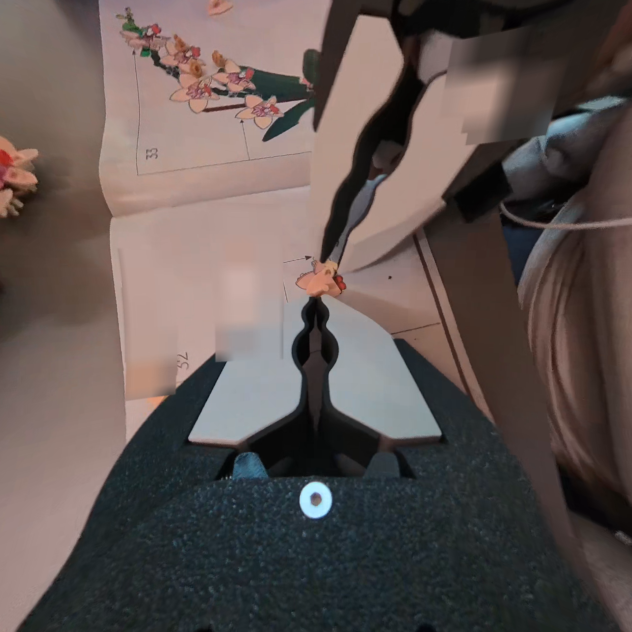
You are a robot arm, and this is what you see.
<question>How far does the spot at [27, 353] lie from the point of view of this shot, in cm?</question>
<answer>13 cm</answer>
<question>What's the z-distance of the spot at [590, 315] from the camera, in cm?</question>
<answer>15 cm</answer>
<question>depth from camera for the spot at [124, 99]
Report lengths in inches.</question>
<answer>7 in</answer>
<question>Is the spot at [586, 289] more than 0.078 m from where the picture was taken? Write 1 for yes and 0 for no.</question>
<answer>1</answer>
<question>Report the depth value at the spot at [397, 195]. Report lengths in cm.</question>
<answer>11 cm</answer>
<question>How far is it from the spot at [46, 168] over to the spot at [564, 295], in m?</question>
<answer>0.33 m</answer>
